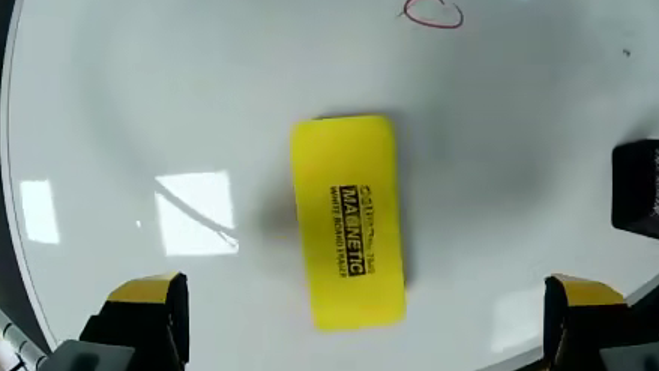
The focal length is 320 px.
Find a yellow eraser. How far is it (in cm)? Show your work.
Position in the image: (344, 158)
Opposite edges: (299, 226), (398, 219)
Size in pixels = √((398 − 299)² + (226 − 219)²) = 99 px
True size ≈ 4.7 cm
Depth = focal length × true size ÷ size in pixels = 320 × 4.7 ÷ 99 = 15.2 cm
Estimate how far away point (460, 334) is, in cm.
18.3
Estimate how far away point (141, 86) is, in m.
0.154
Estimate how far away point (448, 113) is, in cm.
18.1
